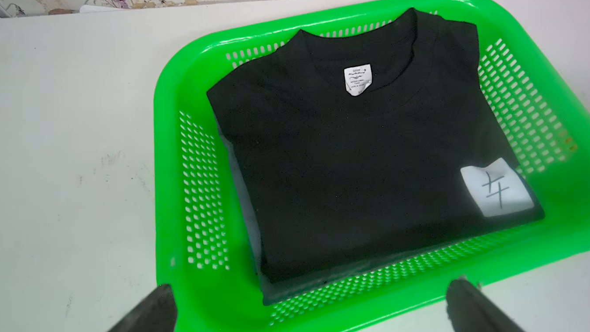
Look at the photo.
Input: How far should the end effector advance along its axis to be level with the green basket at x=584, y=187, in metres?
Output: around 0.143 metres
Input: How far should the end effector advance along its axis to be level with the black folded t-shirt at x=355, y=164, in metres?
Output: around 0.185 metres
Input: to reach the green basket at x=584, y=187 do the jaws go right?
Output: yes
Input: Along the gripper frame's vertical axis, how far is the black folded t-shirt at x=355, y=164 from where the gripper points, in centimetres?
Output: down: 7.5 centimetres
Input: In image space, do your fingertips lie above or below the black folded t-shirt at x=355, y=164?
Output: below
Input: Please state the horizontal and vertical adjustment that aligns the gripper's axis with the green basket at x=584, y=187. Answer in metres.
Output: right: 0.231 metres / down: 0.070 metres
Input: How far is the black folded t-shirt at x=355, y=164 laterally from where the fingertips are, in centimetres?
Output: right: 4.0 centimetres
